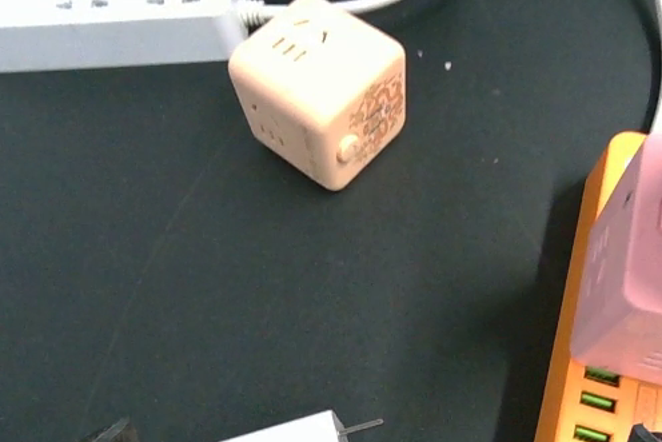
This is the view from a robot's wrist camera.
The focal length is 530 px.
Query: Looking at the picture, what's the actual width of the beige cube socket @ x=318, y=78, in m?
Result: 0.075
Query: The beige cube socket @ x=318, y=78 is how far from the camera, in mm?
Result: 213
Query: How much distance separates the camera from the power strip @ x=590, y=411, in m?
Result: 0.182
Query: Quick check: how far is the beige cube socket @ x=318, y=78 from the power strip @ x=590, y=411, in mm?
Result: 165
